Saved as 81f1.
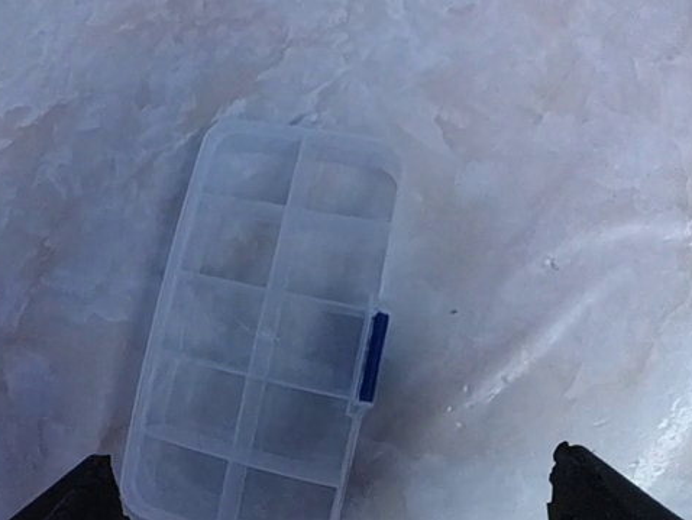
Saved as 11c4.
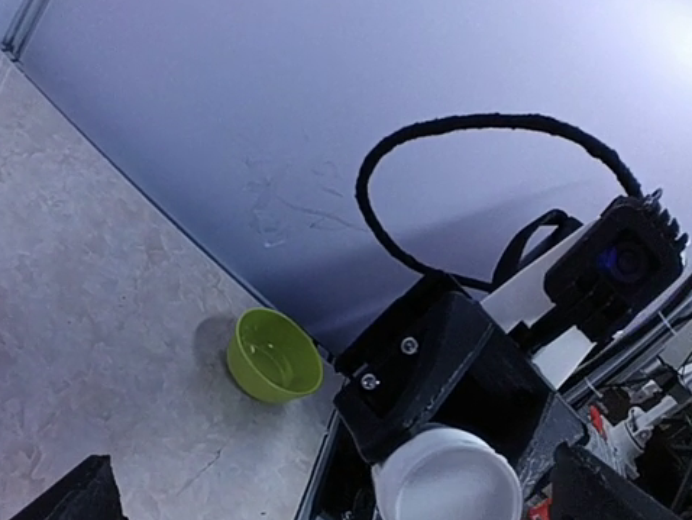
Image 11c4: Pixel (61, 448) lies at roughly 13.3 in from the camera.
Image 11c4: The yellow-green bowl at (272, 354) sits 23.1 in from the camera.
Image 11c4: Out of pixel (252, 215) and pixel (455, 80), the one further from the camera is pixel (252, 215).
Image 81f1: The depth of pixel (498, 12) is 7.2 in.
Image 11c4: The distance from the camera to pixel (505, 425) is 7.1 in.
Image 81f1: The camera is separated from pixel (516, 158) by 6.6 in.
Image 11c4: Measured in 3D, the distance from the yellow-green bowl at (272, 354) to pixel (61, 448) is 11.2 in.
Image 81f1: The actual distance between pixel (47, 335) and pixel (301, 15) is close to 6.3 in.
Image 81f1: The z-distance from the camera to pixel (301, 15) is 7.4 in.
